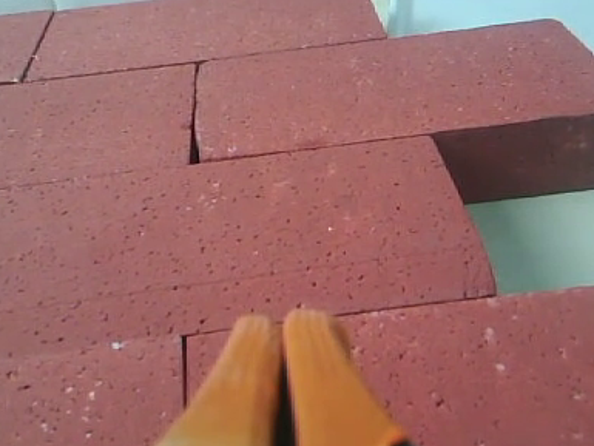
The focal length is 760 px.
the point at 418,389 depth (from camera):
10.6 inches.
the point at 522,233 distance to camera:
15.8 inches.
est. distance the point at 522,233 to the point at 465,290:
4.5 inches.
depth reading for the point at 523,346:
11.0 inches.
farthest of the point at 491,378 and the point at 31,230:
The point at 31,230.
the point at 281,51 range from camera:
19.0 inches.
camera-to-point at 465,290 distance:
11.9 inches.
